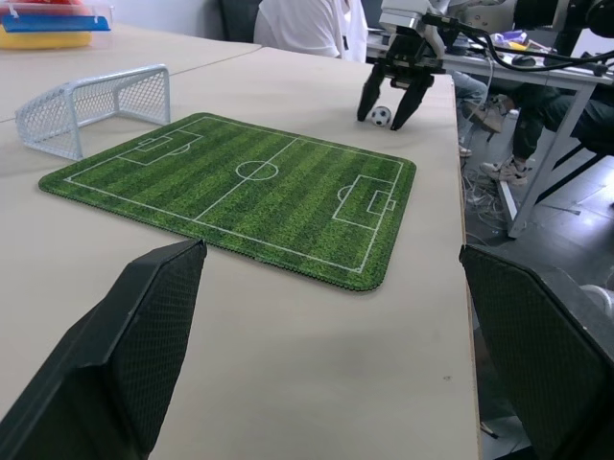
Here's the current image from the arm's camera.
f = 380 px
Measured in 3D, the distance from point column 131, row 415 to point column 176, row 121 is 352 mm.
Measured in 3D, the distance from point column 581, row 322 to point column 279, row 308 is 130 mm.
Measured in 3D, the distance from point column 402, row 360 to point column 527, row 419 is 88 mm.
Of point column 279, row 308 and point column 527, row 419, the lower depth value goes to point column 527, row 419.
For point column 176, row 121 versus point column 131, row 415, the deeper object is point column 176, row 121.
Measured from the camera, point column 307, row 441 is 124 mm away.
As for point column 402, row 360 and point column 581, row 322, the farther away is point column 402, row 360.
